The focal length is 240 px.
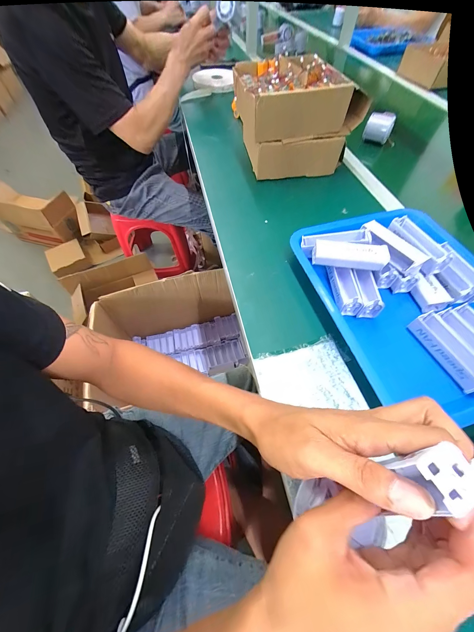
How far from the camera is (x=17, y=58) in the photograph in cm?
59.7

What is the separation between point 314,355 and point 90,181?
3.235ft

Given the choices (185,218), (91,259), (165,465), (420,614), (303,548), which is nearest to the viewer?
(420,614)

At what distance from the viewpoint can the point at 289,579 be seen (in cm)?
14.8

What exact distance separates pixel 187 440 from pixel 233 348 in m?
0.594

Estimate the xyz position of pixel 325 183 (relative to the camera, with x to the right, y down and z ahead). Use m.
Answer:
(0.218, -0.325, 0.584)

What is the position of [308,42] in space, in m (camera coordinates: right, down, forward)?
(0.387, -1.490, 1.294)

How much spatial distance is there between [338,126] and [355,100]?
0.045 meters

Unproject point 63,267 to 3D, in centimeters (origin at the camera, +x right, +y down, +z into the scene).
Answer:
(-108.9, -30.6, 149.1)

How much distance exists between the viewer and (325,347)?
326 mm

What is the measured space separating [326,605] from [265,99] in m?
0.623

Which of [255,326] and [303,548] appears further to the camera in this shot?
[255,326]

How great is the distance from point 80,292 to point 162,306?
1.869ft

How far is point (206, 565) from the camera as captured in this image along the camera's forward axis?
36.4 centimetres

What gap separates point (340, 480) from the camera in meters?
0.147

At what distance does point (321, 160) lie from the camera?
1.764ft

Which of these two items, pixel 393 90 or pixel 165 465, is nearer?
pixel 165 465

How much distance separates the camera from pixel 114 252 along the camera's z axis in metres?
1.501

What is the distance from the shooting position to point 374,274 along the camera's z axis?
36.0 centimetres

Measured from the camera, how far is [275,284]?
0.818 m

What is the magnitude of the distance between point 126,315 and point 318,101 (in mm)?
812

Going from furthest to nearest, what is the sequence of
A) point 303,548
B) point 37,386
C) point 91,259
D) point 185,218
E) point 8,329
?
point 91,259 → point 185,218 → point 37,386 → point 8,329 → point 303,548

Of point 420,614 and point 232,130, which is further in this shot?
point 232,130
